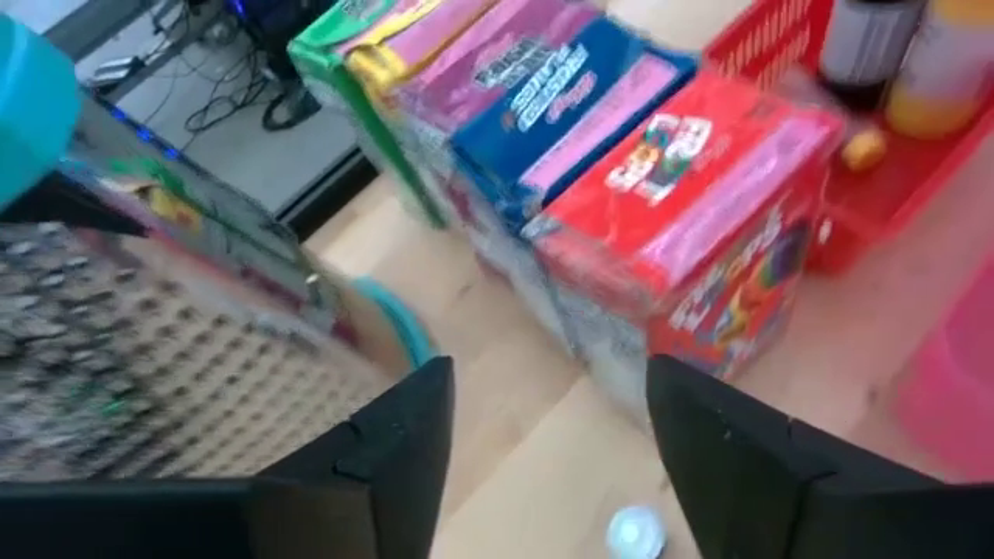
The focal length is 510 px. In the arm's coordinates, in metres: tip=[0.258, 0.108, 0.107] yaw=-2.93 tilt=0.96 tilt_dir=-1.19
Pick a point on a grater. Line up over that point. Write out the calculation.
Grater: pixel (142, 357)
Where the gripper would land: (597, 485)
Gap right in the picture ≈ -0.124 m
Gap up in the picture ≈ 0.021 m
Picture right, in the arm's axes = (cos(yaw), sin(yaw)) = (cos(-2.93), sin(-2.93)) = (-0.978, -0.210)
Picture up, in the arm's axes = (-sin(yaw), cos(yaw)) = (0.210, -0.978)
Move = gap right * picture right + gap up * picture up = -0.124 * (-0.978, -0.210) + 0.021 * (0.210, -0.978) = (0.126, 0.006) m
Goal = tip + move = (0.258, 0.108) + (0.126, 0.006) = (0.384, 0.114) m
Distance to move = sqrt(0.126^2 + 0.006^2) = 0.126 m
Lined up before moving (within 0.02 m)? 0.126 >= 0.02, so no
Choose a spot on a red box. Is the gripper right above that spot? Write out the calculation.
Red box: pixel (699, 204)
Where the gripper would land: (597, 485)
Gap right in the picture ≈ 0.040 m
Gap up in the picture ≈ 0.037 m
Picture right, in the arm's axes = (cos(yaw), sin(yaw)) = (cos(-2.93), sin(-2.93)) = (-0.978, -0.210)
Picture up, in the arm's axes = (-sin(yaw), cos(yaw)) = (0.210, -0.978)
Move = gap right * picture right + gap up * picture up = 0.040 * (-0.978, -0.210) + 0.037 * (0.210, -0.978) = (-0.031, -0.045) m
Goal = tip + move = (0.258, 0.108) + (-0.031, -0.045) = (0.227, 0.063) m
Distance to move = sqrt((-0.031)^2 + (-0.045)^2) = 0.055 m
Lined up (within 0.02 m)? 0.055 >= 0.02, so no
